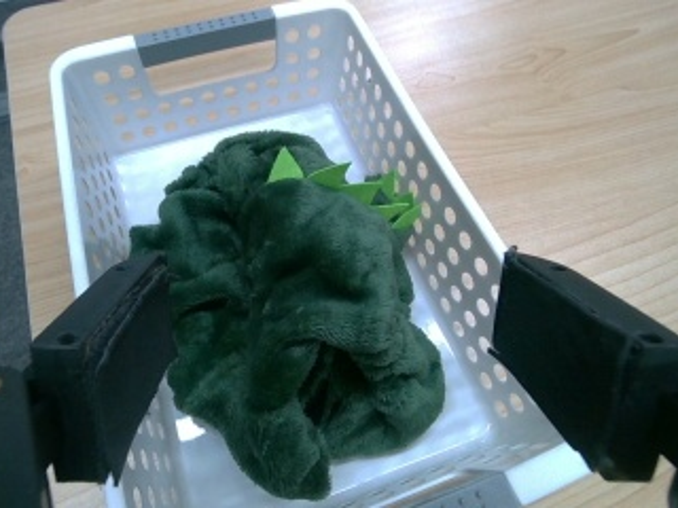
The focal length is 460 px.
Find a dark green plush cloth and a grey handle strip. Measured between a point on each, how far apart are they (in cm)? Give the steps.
Dark green plush cloth: at (306, 371), depth ≈ 16.2 cm
Grey handle strip: at (185, 41), depth ≈ 25.4 cm
Offset across the image ≈ 17.2 cm
Depth offset = 25.4 − 16.2 = 9.2 cm
Distance = √(offset across the image² + depth offset²) = √(17.2² + 9.2²) = 19.5 cm
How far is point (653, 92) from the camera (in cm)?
33.9
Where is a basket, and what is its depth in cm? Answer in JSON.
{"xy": [312, 96], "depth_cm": 31.3}
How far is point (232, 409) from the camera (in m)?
0.189
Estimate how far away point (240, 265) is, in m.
0.234
